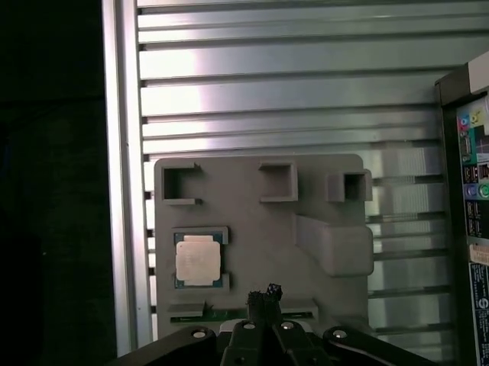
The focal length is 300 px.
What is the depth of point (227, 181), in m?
0.314
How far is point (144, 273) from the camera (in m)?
0.317
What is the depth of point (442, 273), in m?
0.321
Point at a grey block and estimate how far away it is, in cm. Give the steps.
Location: (341, 249)
Edge pixels: (329, 275), (337, 226)
Size in the image = √((337 - 329)² + (275 - 226)²) = 50 px
Actual size ≈ 2.9 cm
Depth = focal length · actual size / size in the image = 300 · 2.9 / 50 = 17.4 cm
